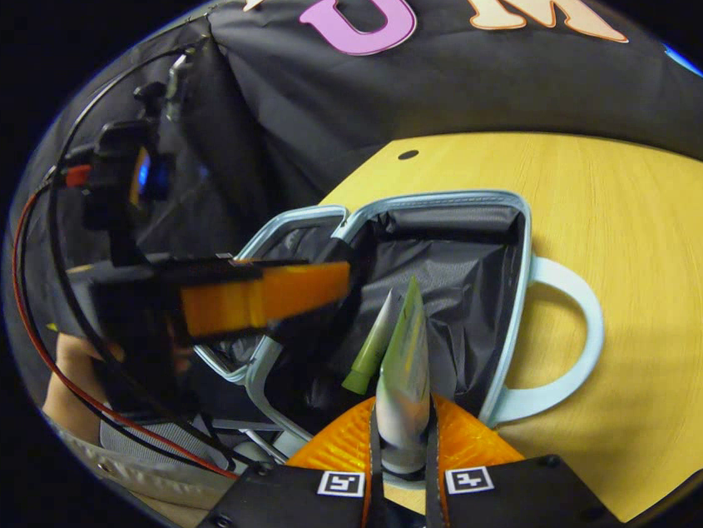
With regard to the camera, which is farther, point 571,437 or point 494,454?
point 571,437

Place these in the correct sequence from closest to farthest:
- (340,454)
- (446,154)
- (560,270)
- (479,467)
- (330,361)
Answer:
(479,467) → (340,454) → (560,270) → (330,361) → (446,154)

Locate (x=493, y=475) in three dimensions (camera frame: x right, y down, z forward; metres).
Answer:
(0.041, 0.076, 0.049)

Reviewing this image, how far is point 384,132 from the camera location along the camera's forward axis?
27.62 inches

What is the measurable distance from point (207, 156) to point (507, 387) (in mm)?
988

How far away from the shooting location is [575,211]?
27.3 centimetres

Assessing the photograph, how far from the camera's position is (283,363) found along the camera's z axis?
256mm

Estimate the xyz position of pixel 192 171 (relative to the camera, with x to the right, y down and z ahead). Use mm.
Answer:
(-540, -347, 719)

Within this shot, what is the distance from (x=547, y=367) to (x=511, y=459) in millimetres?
176

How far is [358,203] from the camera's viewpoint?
0.566 m

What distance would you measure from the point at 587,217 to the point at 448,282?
0.775 feet

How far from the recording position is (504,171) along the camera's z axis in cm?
40.5

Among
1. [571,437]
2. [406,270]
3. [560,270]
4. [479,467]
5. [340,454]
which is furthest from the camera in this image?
[406,270]

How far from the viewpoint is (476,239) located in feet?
0.959

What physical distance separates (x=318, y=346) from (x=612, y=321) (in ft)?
1.080

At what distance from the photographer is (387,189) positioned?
54.8cm

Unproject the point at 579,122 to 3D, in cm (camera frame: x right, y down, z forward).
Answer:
(48.6, -39.3, 35.3)

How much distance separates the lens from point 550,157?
37.2 cm

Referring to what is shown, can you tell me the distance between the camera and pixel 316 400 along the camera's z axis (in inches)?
10.04

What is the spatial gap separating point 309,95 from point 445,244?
73.3cm

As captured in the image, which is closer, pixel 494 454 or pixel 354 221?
pixel 494 454

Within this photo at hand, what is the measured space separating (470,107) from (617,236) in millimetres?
499

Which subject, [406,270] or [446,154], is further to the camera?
[446,154]
